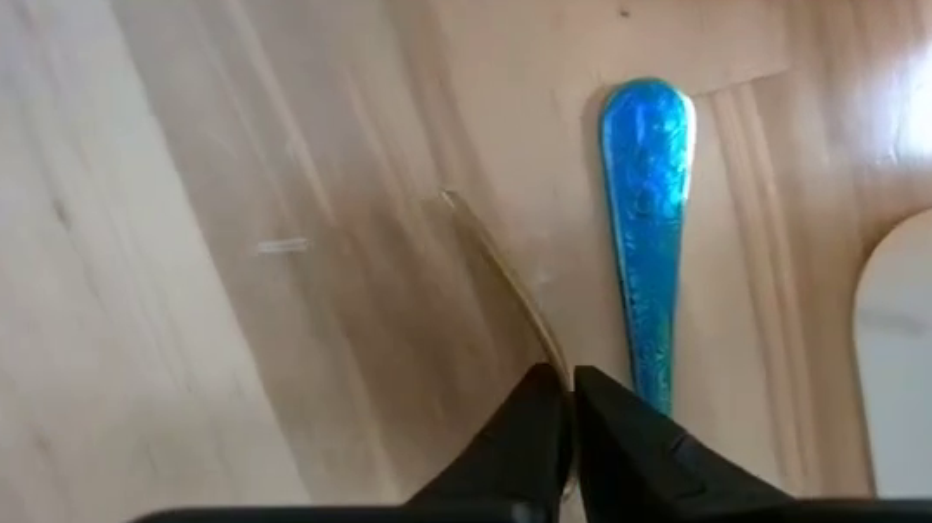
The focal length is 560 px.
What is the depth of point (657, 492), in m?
0.060
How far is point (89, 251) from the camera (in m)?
0.097
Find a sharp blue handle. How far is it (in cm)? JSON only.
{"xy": [648, 118], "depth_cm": 11.3}
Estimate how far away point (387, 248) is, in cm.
10.9
